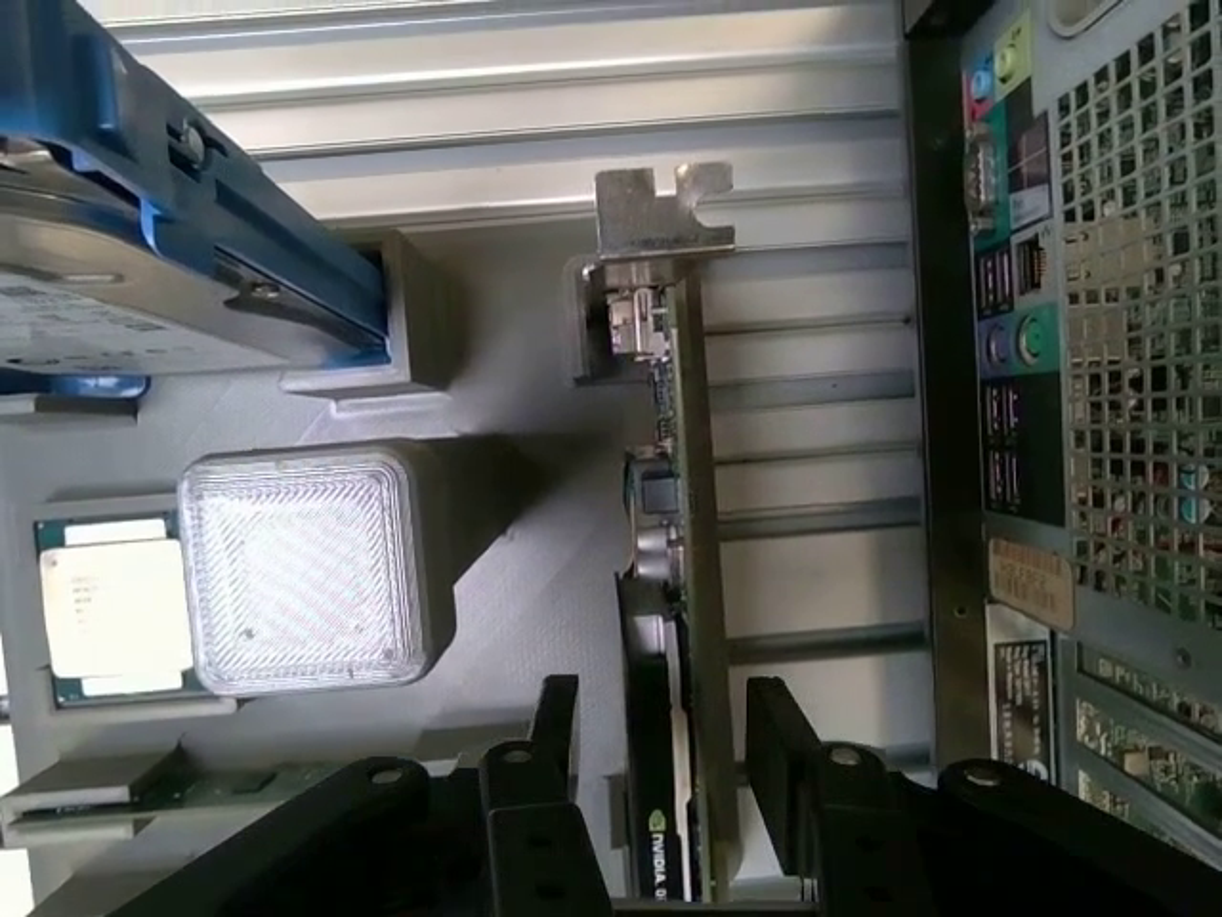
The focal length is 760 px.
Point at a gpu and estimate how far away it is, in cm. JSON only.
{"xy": [694, 478], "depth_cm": 15.1}
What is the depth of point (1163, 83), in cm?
13.6
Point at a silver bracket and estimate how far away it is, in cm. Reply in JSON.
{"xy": [663, 207], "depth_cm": 10.5}
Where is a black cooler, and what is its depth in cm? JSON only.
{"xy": [648, 763], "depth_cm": 15.4}
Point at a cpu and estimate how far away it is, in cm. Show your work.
Location: (109, 608)
Opposite edges: (104, 518), (128, 698)
Apparent size = √((128 - 104)² + (698 - 518)²) = 182 px
Real size ≈ 5.1 cm
Depth = focal length × real size / apparent size = 760 × 5.1 / 182 = 21.3 cm
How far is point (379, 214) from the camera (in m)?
0.226
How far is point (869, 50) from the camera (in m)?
0.223
